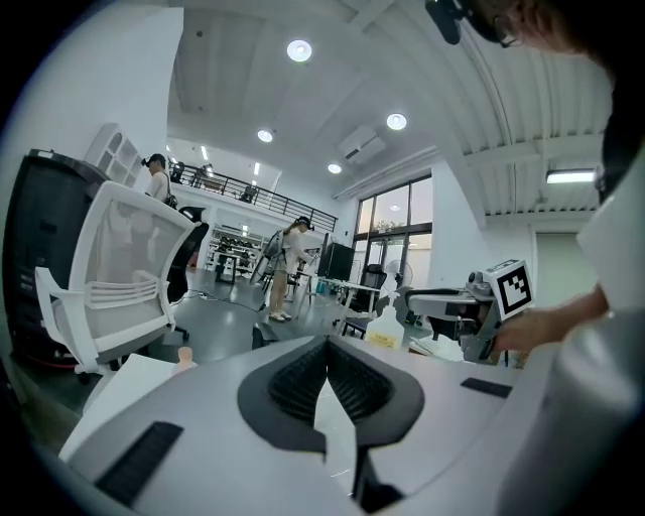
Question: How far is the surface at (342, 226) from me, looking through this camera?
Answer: About 260.8in from the camera.

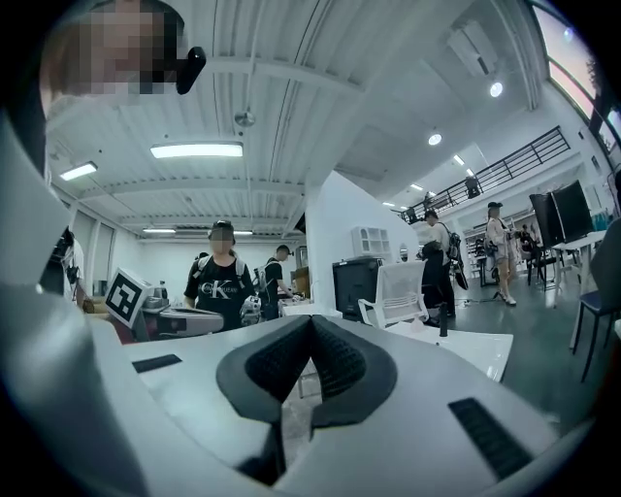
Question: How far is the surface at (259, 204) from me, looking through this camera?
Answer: About 133.6in from the camera.

